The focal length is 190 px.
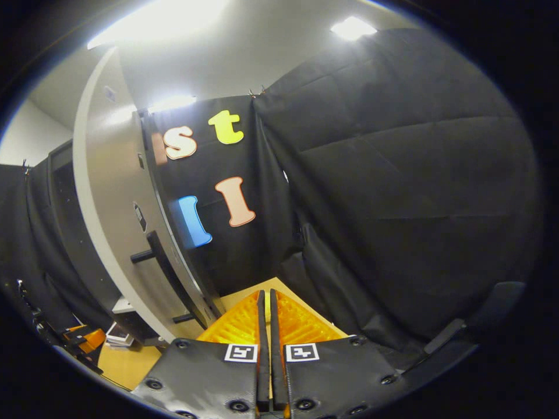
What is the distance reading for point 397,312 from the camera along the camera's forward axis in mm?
695

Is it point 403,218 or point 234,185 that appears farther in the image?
point 234,185

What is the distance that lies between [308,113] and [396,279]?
973 millimetres

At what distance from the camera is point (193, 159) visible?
927mm

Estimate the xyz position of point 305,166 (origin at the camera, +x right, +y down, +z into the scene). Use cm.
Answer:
(13.6, -25.1, 93.3)

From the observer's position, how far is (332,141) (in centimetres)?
74.5

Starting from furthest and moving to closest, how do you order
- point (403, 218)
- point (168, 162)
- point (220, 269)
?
point (220, 269), point (168, 162), point (403, 218)

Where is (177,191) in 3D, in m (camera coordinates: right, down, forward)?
(-0.541, -0.112, 0.885)

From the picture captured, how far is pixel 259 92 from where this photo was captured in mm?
1148

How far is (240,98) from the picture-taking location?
3.485 ft

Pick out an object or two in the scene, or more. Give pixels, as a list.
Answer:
- door [109, 198]

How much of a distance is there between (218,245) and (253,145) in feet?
2.41

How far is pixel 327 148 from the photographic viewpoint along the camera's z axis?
780 millimetres

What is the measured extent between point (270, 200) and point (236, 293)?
672 mm

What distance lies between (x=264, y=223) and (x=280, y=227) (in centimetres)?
10.5

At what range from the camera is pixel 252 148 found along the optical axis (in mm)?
1111

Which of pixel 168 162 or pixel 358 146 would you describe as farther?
pixel 168 162

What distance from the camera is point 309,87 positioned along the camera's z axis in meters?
0.71
